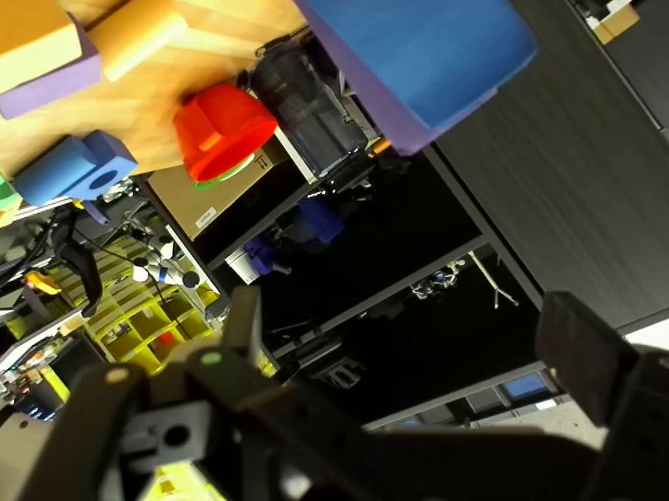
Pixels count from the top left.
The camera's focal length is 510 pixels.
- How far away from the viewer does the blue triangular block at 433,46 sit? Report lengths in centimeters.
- 14 cm
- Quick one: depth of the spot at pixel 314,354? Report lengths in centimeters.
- 168 cm
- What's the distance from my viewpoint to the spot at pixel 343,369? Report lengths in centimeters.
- 170 cm
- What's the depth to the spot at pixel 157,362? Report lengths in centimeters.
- 349 cm
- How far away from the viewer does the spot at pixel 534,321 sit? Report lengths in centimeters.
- 135 cm
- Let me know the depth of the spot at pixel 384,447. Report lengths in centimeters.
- 8 cm
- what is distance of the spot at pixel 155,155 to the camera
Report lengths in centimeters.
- 75 cm
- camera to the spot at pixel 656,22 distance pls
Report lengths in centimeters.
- 375 cm
